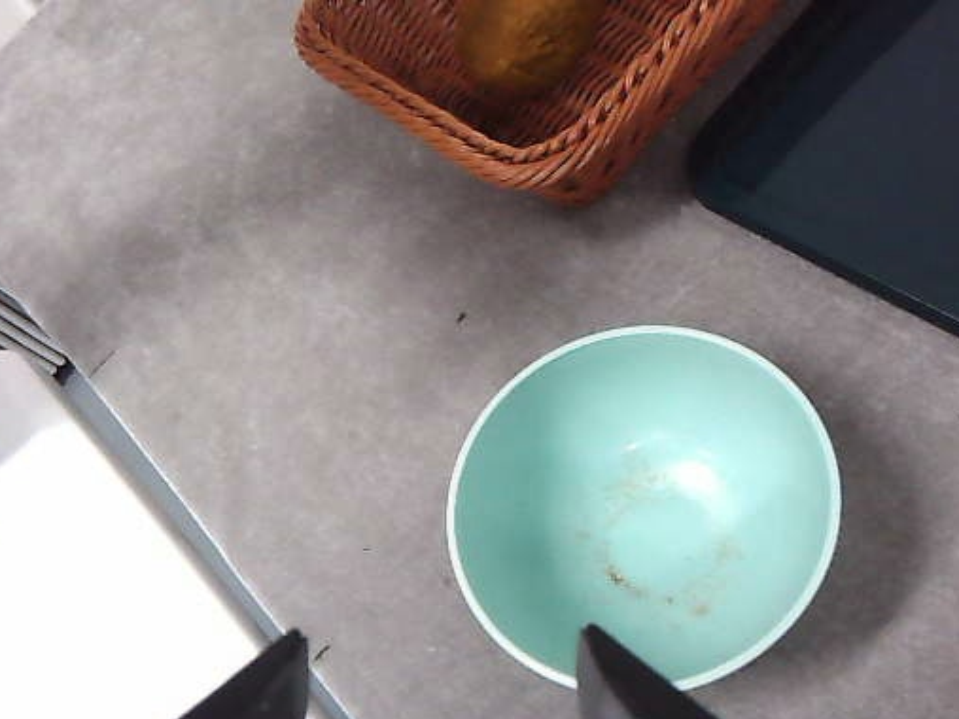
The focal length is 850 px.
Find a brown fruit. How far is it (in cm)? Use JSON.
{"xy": [523, 38], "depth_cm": 36.8}
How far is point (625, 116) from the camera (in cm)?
31.6
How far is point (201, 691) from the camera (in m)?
0.362
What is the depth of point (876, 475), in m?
0.292
